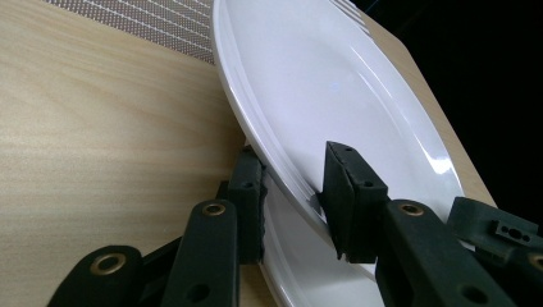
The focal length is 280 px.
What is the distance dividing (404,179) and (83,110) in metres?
0.193

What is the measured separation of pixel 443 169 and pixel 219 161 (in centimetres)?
16.8

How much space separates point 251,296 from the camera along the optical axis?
13.1 cm

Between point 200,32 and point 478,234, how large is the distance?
218 mm

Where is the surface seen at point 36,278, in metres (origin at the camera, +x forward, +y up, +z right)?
(0.091, -0.041, -0.077)

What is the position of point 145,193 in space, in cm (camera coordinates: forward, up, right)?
(12.4, -1.8, -5.7)

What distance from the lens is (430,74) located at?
4.701ft

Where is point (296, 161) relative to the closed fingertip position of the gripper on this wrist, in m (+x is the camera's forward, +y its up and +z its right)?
(0.016, 0.004, 0.002)

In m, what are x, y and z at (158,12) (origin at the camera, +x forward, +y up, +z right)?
(0.185, 0.095, -0.076)

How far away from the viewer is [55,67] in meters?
0.127

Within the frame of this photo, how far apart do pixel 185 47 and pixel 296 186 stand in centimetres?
13.6

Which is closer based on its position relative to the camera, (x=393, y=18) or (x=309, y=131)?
(x=309, y=131)

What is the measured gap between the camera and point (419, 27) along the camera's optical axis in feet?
4.887

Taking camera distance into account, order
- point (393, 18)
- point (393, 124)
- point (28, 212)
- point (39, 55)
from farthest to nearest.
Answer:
1. point (393, 18)
2. point (393, 124)
3. point (39, 55)
4. point (28, 212)

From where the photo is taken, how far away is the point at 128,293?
0.176 feet

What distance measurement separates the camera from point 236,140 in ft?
0.569

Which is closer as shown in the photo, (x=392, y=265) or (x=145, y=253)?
(x=392, y=265)

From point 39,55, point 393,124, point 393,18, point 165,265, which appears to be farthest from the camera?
point 393,18

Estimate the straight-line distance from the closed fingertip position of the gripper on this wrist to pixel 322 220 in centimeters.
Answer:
2.7

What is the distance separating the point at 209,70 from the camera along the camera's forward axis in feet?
0.618

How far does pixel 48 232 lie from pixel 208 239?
0.247 feet

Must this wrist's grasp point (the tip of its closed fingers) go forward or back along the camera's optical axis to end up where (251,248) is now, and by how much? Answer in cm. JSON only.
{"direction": "back", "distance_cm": 3.6}

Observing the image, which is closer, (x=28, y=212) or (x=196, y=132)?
(x=28, y=212)

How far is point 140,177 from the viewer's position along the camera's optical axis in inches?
4.98

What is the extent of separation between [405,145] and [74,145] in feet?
0.680

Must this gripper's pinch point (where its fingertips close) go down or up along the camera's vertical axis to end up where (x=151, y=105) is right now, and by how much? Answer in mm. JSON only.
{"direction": "up", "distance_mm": 33}

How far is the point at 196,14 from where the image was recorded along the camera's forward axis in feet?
0.684
